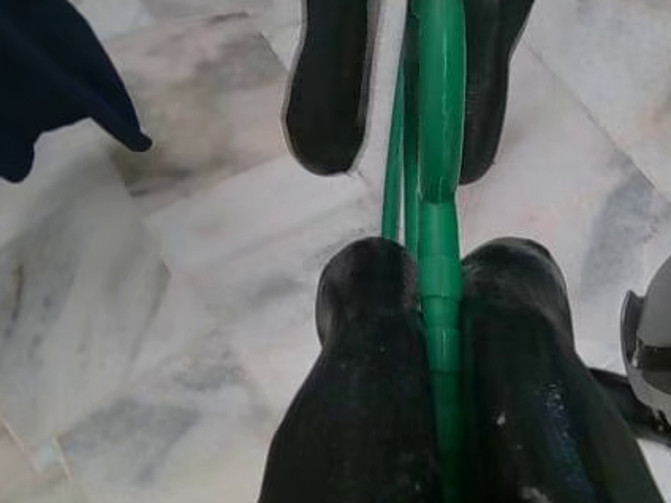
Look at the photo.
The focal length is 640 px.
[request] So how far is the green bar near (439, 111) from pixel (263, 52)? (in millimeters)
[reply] 962 mm
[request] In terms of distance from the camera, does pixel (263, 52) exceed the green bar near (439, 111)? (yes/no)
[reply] yes
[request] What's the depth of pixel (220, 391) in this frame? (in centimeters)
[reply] 83.5 cm
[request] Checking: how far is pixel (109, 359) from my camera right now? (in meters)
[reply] 0.880 m
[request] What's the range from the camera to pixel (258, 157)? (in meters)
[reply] 0.937 m
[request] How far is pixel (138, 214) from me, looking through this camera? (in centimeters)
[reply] 94.3 cm
